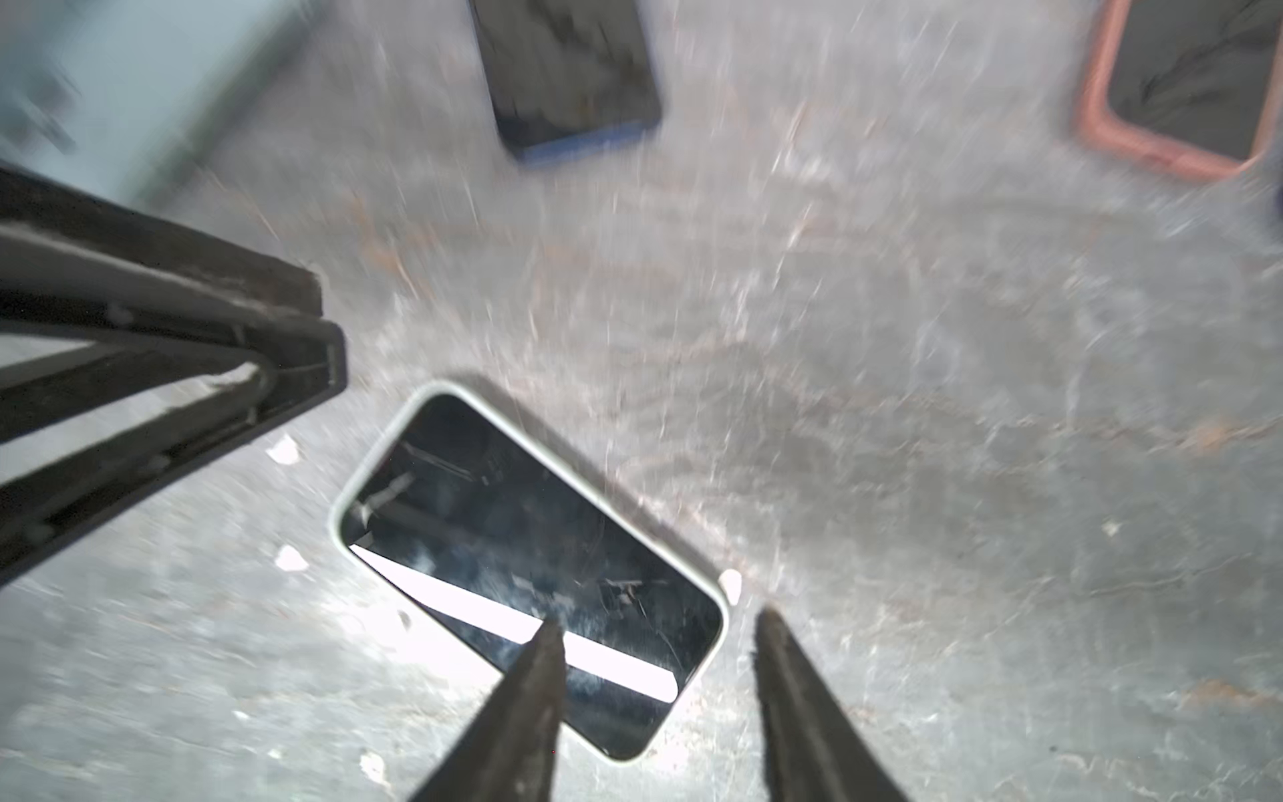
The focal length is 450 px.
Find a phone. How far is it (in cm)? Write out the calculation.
Position in the image: (563, 51)
Edges: (488, 85), (647, 49)
Apparent size = sqrt((647 - 488)^2 + (85 - 49)^2) = 163 px
Actual size ≈ 6.8 cm
Depth = focal length * actual size / apparent size = 450 * 6.8 / 163 = 18.8 cm
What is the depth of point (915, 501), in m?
0.191
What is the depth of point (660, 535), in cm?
18.8
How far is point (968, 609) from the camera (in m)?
0.189
